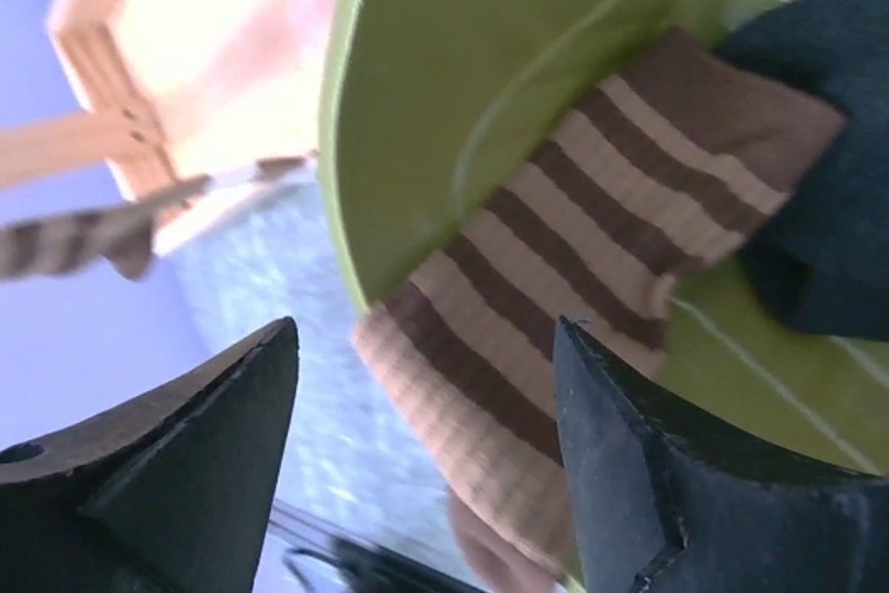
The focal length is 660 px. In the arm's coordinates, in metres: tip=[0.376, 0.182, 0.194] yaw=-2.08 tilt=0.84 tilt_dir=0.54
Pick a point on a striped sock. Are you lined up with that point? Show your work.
Striped sock: pixel (677, 155)
Where the gripper would land, going straight down: (641, 208)
Error right in the picture: about 0.001 m
Error up in the picture: about 0.013 m
Picture right, in the arm's axes = (cos(yaw), sin(yaw)) = (cos(-2.08), sin(-2.08)) = (-0.487, -0.873)
Picture up, in the arm's axes = (-sin(yaw), cos(yaw)) = (0.873, -0.487)
Move = error right * picture right + error up * picture up = 0.001 * (-0.487, -0.873) + 0.013 * (0.873, -0.487) = (0.011, -0.007) m
New position = tip + move = (0.376, 0.182) + (0.011, -0.007) = (0.387, 0.175) m
Distance to move = sqrt(0.011^2 + (-0.007)^2) = 0.013 m
Lined up (within 0.02 m)? 0.013 < 0.02, so yes
